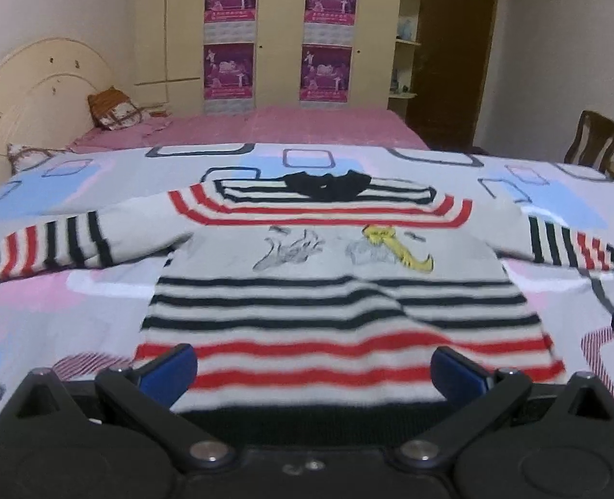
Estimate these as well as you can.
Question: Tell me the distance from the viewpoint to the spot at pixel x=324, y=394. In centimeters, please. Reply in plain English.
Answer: Measured from the camera, the spot at pixel x=324, y=394 is 26 cm away.

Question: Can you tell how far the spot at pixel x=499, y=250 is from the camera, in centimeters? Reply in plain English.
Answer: From the viewpoint of this photo, the spot at pixel x=499, y=250 is 47 cm away.

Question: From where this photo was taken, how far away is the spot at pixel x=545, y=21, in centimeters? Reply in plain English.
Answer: Measured from the camera, the spot at pixel x=545, y=21 is 209 cm away.

